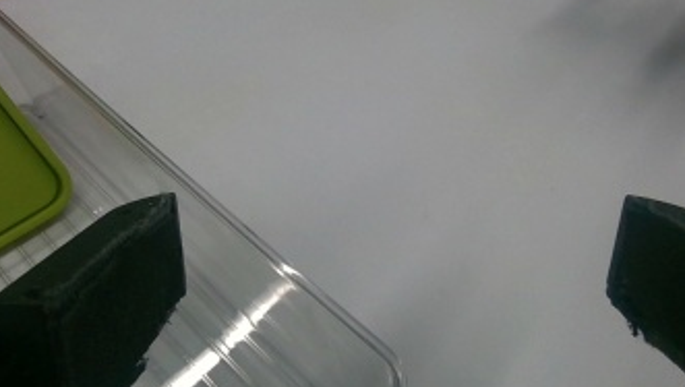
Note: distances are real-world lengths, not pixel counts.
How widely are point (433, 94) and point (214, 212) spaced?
0.15 meters

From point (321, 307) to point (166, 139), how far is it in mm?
126

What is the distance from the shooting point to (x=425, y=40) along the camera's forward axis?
0.31 meters

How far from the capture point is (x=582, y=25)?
0.33 metres

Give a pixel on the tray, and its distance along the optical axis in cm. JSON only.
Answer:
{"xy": [307, 288], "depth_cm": 19.2}

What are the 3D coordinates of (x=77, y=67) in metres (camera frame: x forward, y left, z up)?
(0.273, 0.160, 0.076)

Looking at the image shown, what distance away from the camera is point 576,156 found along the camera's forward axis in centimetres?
25.0

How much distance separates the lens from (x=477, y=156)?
9.65 inches

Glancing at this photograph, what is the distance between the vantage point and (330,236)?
0.21 meters

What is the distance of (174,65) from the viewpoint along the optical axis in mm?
279

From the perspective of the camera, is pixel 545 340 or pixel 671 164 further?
pixel 671 164

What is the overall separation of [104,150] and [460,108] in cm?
19.9

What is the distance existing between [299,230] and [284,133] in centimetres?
6.4

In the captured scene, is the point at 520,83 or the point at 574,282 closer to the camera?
the point at 574,282

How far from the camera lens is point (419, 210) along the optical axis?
22.1cm

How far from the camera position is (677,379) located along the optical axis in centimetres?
17.8

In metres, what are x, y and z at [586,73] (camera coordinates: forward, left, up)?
(0.297, -0.166, 0.082)

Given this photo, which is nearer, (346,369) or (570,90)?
(346,369)
